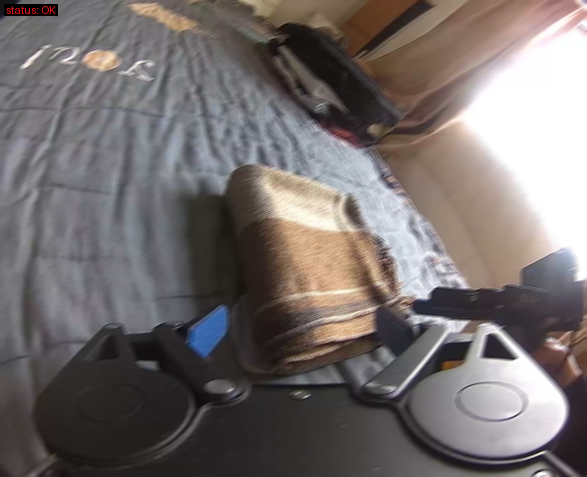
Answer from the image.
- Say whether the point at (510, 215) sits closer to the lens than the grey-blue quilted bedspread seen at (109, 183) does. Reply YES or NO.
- NO.
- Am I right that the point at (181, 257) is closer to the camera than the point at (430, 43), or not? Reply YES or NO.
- YES.
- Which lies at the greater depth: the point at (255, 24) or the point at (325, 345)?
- Looks like the point at (255, 24).
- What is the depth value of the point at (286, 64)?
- Maybe 0.66 m.
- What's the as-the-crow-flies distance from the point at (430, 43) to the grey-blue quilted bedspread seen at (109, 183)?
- Straight line: 1.85 m.
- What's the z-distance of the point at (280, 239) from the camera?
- It's about 0.22 m away.
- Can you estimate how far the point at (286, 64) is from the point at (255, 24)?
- It comes to 0.81 m.
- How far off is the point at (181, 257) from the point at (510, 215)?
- That's roughly 1.44 m.
